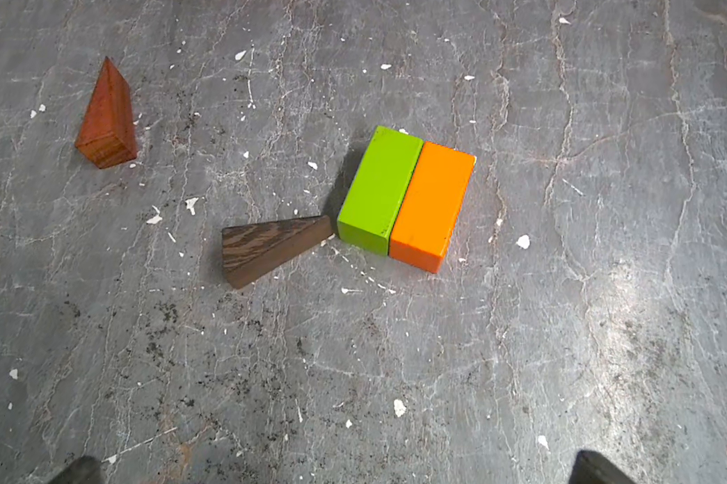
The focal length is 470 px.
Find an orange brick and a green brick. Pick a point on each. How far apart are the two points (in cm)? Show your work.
Orange brick: pixel (430, 206), depth ~ 25.0 cm
Green brick: pixel (380, 189), depth ~ 25.5 cm
Gap in the image plane ~ 2.8 cm
Depth gap = 25.5 - 25.0 = 0.5 cm
Total distance = sqrt(gap in the image plane**2 + depth gap**2) = sqrt(2.8**2 + 0.5**2) = 2.8 cm
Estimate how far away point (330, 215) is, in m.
0.284
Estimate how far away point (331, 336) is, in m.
0.258
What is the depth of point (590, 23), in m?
0.319
